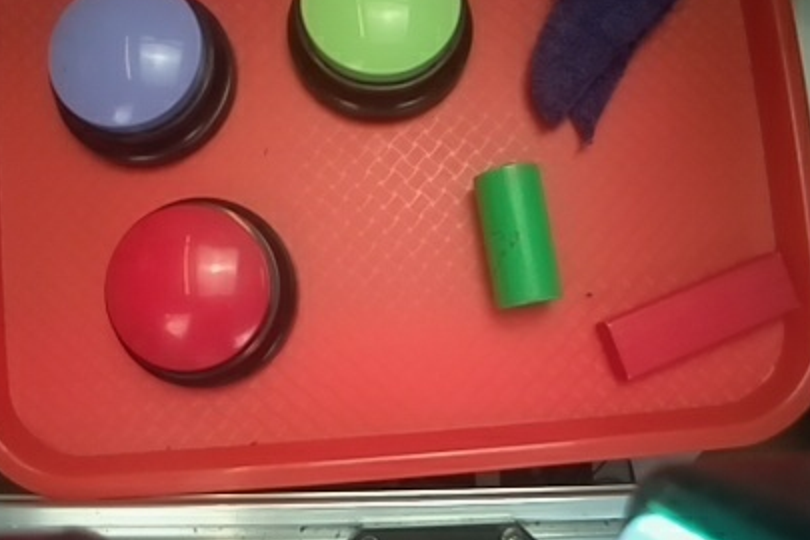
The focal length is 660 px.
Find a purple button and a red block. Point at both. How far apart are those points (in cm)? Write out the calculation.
Purple button: at (131, 57), depth ≈ 28.0 cm
Red block: at (695, 321), depth ≈ 30.3 cm
Offset across the image ≈ 27.8 cm
Depth offset = 30.3 - 28.0 = 2.3 cm
Straight-line distance = √(offset across the image² + depth offset²) = √(27.8² + 2.3²) = 27.9 cm
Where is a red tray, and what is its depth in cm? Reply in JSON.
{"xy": [383, 443], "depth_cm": 30.2}
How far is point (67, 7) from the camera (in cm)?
31.4
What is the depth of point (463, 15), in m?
0.30
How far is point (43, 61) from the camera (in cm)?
31.2
